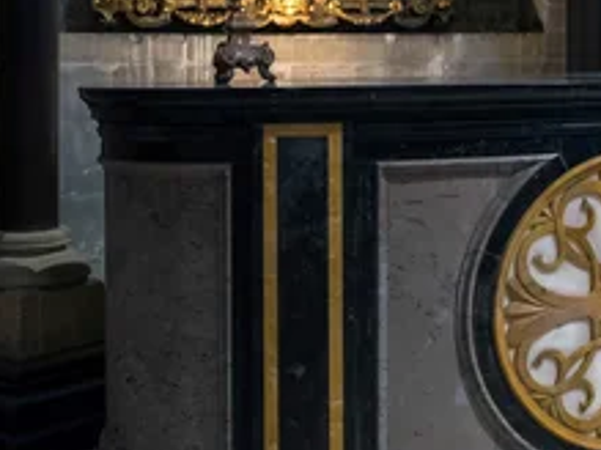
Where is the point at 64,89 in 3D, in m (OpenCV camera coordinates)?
(-0.89, -0.52, 5.20)

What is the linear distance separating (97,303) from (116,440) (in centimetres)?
149

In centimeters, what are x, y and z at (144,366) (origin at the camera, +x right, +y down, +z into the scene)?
(-37, 33, 331)

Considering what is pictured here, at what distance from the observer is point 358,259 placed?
3.16 meters

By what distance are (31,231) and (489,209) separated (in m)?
2.06

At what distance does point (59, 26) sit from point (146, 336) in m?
2.08

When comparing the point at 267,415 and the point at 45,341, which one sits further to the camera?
the point at 45,341

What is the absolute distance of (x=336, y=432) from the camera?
10.4ft

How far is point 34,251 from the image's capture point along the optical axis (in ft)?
15.5

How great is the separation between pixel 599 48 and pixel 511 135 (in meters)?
2.76

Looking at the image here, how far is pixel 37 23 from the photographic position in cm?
475

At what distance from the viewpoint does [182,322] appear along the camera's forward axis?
323cm

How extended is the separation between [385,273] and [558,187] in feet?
1.61

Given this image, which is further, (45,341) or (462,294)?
(45,341)

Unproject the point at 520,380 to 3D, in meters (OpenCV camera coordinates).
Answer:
(0.53, 0.37, 3.29)

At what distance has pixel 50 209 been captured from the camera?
4812mm

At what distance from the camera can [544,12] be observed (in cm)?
604

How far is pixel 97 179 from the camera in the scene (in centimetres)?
530

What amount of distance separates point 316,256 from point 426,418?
0.47 metres

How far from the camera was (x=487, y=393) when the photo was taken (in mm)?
3269
